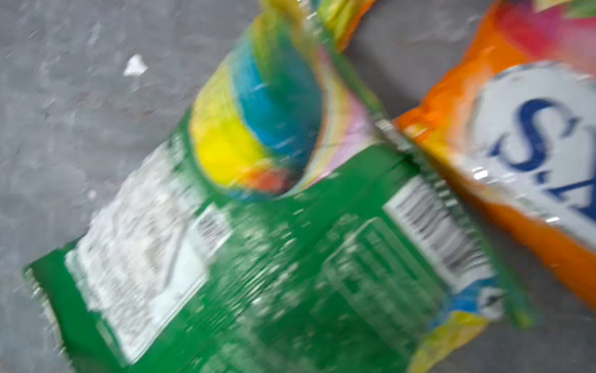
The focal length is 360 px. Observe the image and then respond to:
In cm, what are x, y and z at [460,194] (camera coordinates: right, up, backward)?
(5.3, -0.2, -11.5)

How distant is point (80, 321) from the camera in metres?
0.16

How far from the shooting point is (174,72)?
0.17 metres

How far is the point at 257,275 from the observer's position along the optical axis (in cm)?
11.3

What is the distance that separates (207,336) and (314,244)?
0.05 m

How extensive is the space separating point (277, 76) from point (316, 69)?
1.3 centimetres

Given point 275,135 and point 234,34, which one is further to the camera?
point 234,34

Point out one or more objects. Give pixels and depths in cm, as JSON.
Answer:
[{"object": "green packet", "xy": [279, 275], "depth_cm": 11.1}]

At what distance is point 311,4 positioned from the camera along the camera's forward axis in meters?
0.13

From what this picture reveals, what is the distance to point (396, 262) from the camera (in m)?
0.10

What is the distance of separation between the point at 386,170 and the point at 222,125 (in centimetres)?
5.4

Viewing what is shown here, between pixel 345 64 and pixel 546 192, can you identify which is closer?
pixel 546 192

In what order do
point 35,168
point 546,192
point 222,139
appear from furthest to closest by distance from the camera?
point 35,168 → point 222,139 → point 546,192

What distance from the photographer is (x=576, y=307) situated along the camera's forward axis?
11.9 centimetres

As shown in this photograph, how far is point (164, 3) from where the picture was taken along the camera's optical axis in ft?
0.55

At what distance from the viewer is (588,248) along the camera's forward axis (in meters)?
0.10

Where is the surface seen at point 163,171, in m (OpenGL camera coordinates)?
(-0.047, 0.005, -0.133)

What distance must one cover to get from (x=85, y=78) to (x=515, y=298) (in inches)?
7.79
